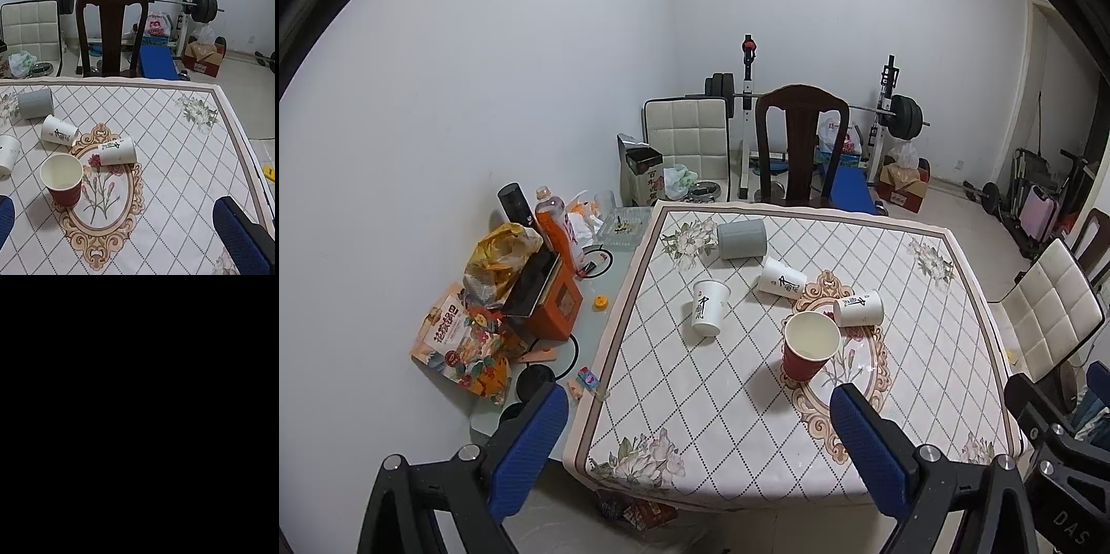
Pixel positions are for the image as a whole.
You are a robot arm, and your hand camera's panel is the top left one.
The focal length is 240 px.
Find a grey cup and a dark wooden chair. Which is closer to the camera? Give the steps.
Grey cup: pixel (35, 99), depth ≈ 67.0 cm
Dark wooden chair: pixel (111, 33), depth ≈ 133.7 cm
Comparison: 67.0 < 133.7
Closer to the camera: grey cup
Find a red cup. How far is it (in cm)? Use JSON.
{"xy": [63, 179], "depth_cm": 48.0}
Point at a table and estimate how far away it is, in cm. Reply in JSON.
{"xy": [173, 223], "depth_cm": 50.5}
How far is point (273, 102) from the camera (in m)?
2.062
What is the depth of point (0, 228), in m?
0.099
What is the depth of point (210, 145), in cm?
67.3
